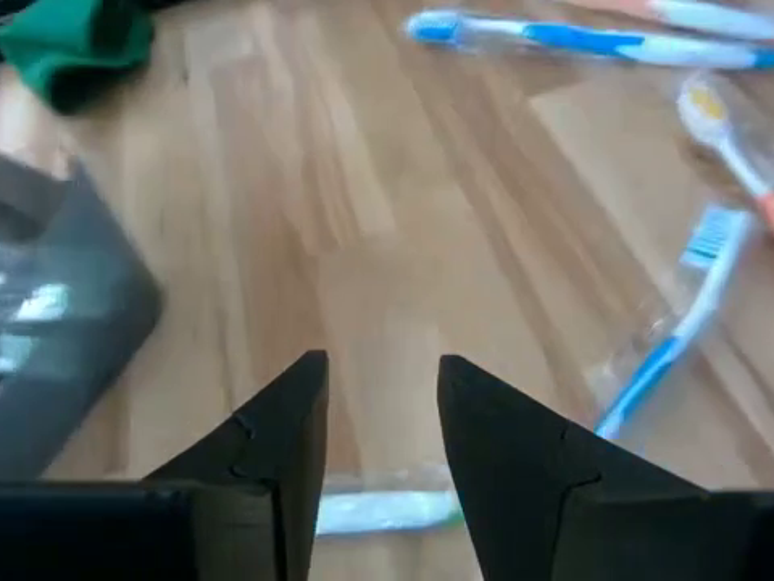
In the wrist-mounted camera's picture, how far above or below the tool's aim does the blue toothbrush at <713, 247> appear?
5 mm up

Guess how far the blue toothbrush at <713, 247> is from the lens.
198 mm

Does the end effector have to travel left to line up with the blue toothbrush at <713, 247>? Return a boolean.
False

